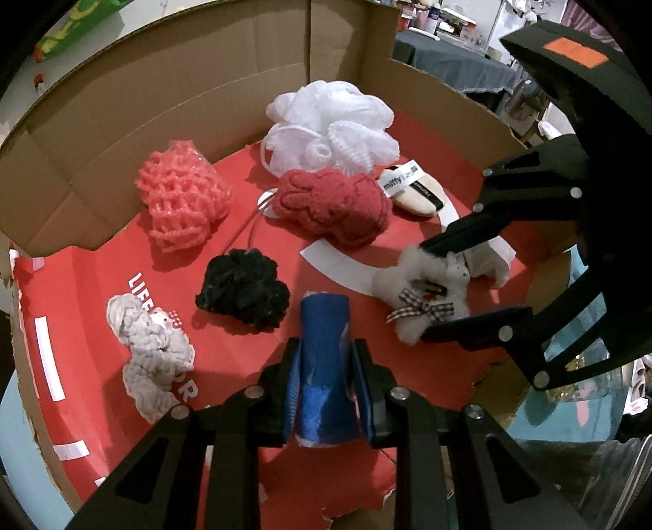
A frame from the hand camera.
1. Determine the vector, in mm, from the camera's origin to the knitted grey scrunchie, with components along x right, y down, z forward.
[-83, 32, 94]
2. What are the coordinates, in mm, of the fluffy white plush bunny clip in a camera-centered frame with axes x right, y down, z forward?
[54, 6, 130]
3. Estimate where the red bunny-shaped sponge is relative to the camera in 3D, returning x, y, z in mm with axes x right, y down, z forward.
[5, -44, 134]
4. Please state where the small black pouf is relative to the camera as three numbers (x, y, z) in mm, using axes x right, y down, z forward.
[-35, 3, 104]
